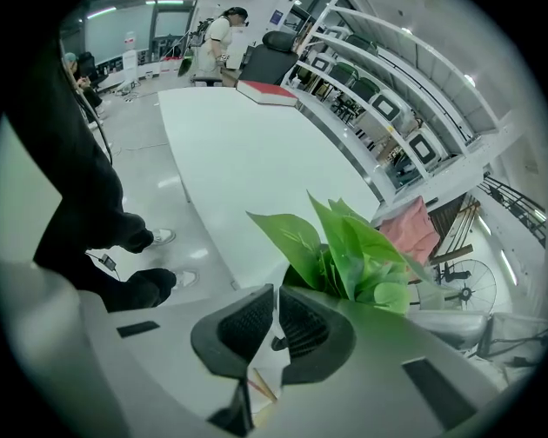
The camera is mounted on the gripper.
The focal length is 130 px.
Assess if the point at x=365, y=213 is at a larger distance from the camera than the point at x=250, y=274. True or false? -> true
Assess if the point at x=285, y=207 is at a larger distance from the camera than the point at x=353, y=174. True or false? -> false
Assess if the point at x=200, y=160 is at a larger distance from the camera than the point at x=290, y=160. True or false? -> false
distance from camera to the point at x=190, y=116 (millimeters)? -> About 269 millimeters from the camera.
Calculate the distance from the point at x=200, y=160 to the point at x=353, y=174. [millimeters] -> ~526 millimeters
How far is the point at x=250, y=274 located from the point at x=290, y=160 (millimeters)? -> Looks like 294 millimeters.
